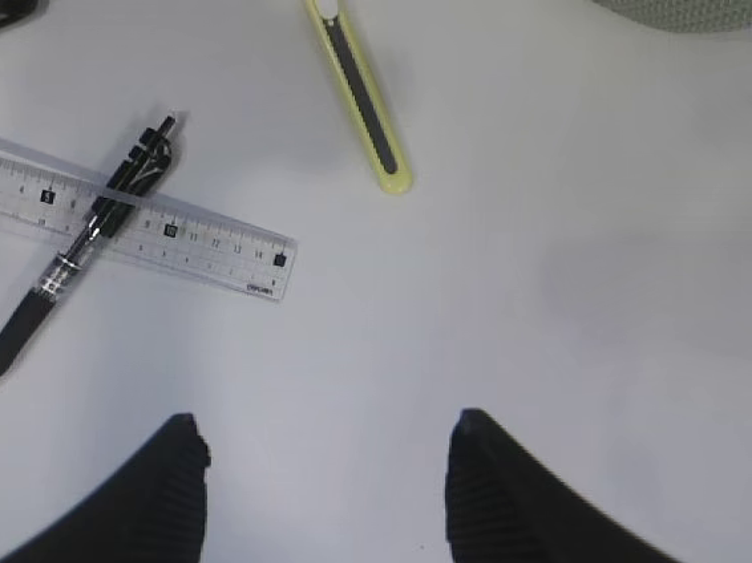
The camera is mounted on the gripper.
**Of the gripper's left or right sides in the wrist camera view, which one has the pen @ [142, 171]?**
left

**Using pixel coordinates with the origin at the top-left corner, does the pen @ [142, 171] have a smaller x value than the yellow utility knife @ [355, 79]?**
yes

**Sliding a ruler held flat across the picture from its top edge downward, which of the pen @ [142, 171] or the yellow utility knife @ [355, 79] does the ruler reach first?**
the yellow utility knife

